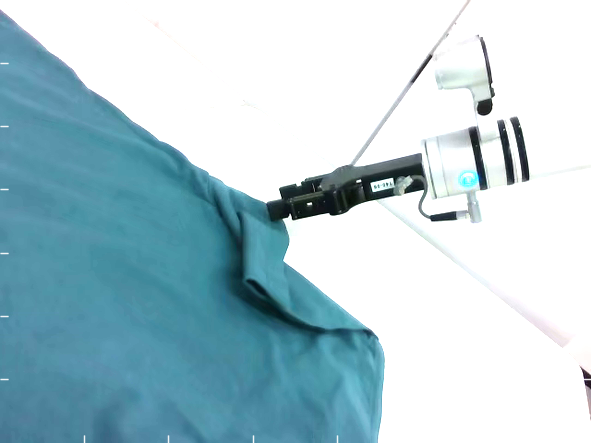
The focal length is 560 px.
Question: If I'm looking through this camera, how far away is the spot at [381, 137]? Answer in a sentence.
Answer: The camera is separated from the spot at [381, 137] by 79.0 cm.

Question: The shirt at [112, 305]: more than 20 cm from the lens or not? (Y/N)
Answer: Y.

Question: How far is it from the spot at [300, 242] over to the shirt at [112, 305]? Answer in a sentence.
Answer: The spot at [300, 242] and the shirt at [112, 305] are 25.4 cm apart.

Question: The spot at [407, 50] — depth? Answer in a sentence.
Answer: As far as I can tell, the spot at [407, 50] is 74.6 cm from the camera.

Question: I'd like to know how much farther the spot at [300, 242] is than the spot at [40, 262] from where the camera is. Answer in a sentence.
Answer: With the spot at [40, 262] set to zero depth, the spot at [300, 242] sits at 22.4 cm.

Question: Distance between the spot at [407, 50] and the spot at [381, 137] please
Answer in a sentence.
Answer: The actual distance between the spot at [407, 50] and the spot at [381, 137] is close to 11.9 cm.

